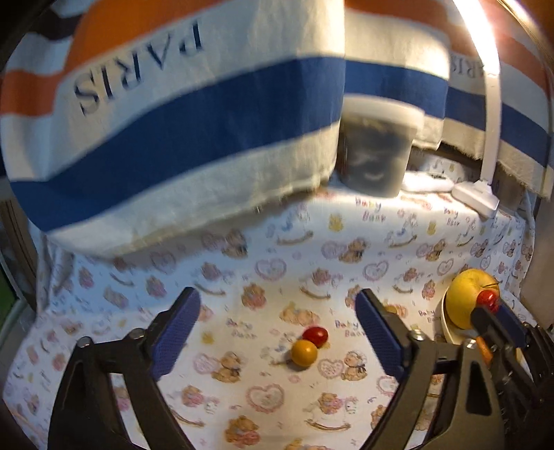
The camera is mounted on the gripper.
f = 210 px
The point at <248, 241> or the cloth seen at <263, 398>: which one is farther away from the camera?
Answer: The point at <248, 241>
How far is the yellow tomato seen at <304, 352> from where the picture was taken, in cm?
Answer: 18 cm
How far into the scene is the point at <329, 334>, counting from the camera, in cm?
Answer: 23 cm
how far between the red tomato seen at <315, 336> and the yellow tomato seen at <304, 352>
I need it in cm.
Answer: 3 cm
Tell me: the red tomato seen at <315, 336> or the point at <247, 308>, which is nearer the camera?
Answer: The red tomato seen at <315, 336>
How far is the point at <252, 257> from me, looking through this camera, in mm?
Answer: 236 mm
